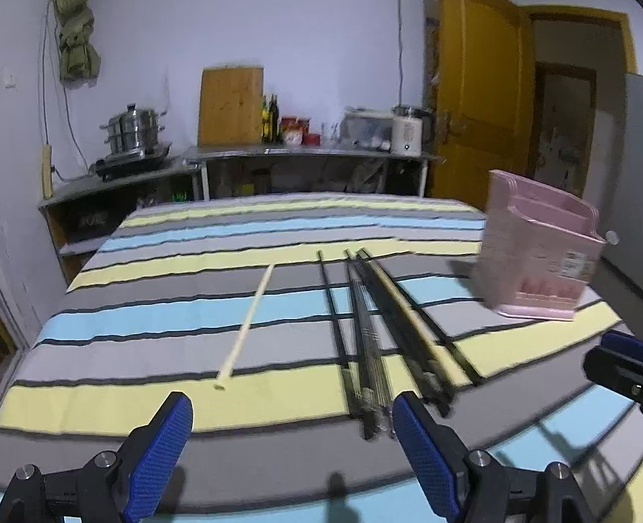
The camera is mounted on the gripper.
3D distance between the spot at column 254, row 326 and the spot at column 425, row 483: 8 inches
camera range to the spot at column 477, row 345: 10 inches
nearer of the spot at column 206, row 209 and the spot at column 425, row 483: The spot at column 425, row 483
the spot at column 206, row 209 → the spot at column 477, row 345 length: 19 inches
the spot at column 251, row 333/the spot at column 377, row 264 farther from lens: The spot at column 377, row 264
camera-to-spot at column 471, row 363 distance: 9 inches
the spot at column 254, row 326 camera distance: 10 inches
the spot at column 377, row 264 → the spot at column 471, row 363 length: 7 inches
